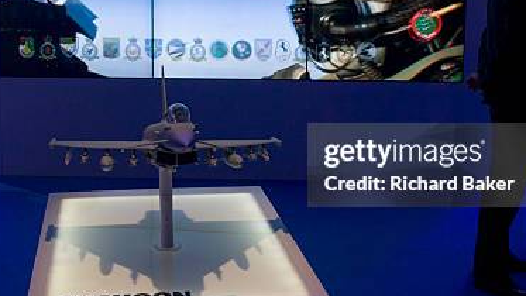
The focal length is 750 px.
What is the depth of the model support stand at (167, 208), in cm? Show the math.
Edge pixels: (165, 166), (167, 250)
Actual span ~ 29.9 cm
Span in the image = sqrt((167 - 165)**2 + (250 - 166)**2) = 84 px
Distance from the camera = focal length * actual span / span in the image = 750 * 29.9 / 84 = 267.0 cm
